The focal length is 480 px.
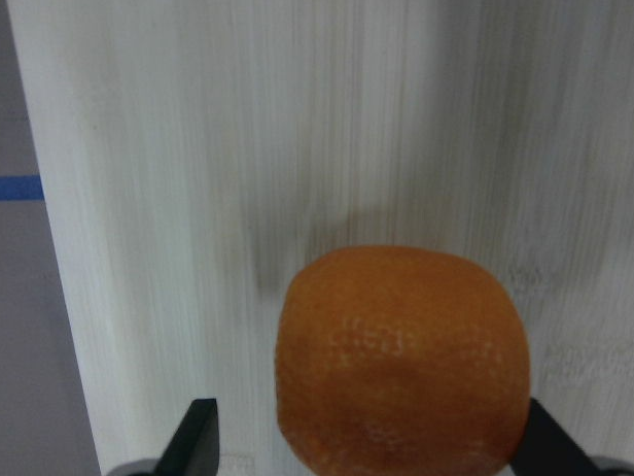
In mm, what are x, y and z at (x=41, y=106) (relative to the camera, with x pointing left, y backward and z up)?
(95, -164, 45)

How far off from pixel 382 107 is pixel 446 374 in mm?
86

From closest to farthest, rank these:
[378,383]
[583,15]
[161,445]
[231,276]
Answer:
1. [378,383]
2. [583,15]
3. [231,276]
4. [161,445]

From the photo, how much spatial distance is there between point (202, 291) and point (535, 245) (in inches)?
4.85

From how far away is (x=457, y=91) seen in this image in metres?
0.15

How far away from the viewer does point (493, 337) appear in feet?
0.39

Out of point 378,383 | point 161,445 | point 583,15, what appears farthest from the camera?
point 161,445

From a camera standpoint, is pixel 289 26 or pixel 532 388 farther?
pixel 532 388

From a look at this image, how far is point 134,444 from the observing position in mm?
213

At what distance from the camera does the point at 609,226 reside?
0.16m

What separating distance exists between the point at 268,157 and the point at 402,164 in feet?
0.15

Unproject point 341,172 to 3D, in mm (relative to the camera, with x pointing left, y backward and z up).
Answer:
(-8, -163, 22)

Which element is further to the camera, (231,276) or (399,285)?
(231,276)

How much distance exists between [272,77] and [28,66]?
0.271 ft

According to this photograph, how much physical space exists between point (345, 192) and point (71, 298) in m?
0.12

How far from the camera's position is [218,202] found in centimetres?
17.0

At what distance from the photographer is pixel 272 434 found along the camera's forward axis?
0.20m

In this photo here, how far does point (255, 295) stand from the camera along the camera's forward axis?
7.15 inches

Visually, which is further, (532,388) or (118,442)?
(118,442)

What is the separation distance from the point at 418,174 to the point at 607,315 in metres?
0.09

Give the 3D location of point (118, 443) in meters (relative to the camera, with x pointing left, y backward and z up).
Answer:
(0.088, -0.213, -0.092)

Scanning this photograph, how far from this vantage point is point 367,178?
0.16 metres

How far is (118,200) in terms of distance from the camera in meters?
0.17
